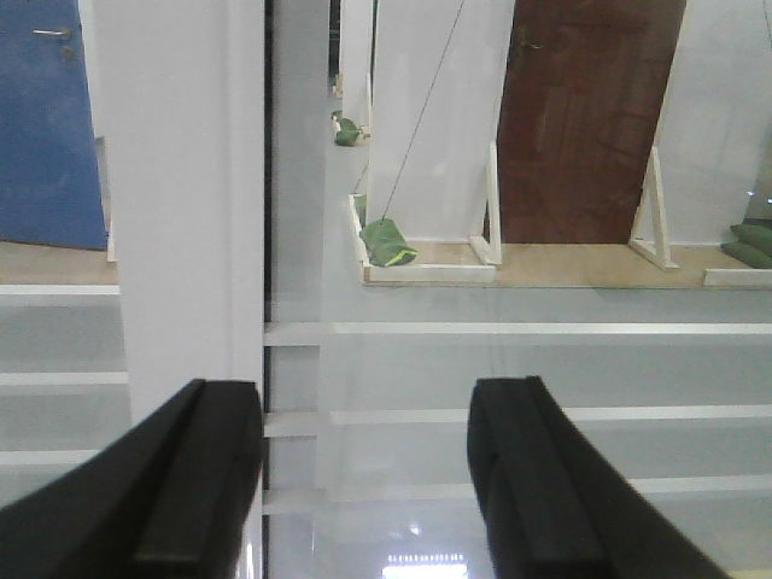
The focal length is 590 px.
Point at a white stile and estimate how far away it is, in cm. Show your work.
Pixel: (182, 205)
Endpoints: (112, 211), (263, 211)
Span in the image = 263 - 112 = 151 px
Physical span ≈ 8.0 cm
Depth = focal length × physical span / span in the image = 590 × 8.0 / 151 = 31.3 cm
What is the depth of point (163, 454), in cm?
8.8
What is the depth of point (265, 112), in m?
0.320
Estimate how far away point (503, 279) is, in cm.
38.3
